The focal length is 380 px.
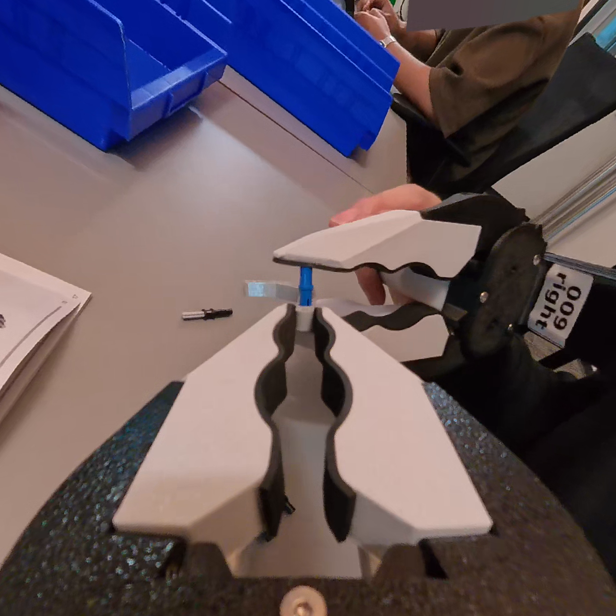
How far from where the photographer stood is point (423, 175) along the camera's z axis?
1.035 metres

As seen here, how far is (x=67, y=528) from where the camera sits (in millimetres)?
59

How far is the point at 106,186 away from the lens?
31.3cm

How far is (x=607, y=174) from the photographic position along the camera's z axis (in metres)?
3.363

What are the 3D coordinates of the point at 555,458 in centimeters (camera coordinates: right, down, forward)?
(18.4, 11.4, 27.3)

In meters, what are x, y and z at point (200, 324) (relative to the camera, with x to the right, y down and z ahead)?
(-0.079, 0.015, 0.282)

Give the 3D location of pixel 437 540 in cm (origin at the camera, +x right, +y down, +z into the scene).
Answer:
(2.1, 3.9, 5.9)

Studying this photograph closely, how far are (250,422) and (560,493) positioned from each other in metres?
0.269

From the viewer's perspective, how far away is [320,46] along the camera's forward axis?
52.7 cm

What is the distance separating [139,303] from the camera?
0.866 ft

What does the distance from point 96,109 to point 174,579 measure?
0.345m

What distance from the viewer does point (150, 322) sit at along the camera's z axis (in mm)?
260

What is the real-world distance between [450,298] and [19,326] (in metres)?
0.225

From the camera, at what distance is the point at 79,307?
23.6cm

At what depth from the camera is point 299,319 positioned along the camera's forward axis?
143 millimetres
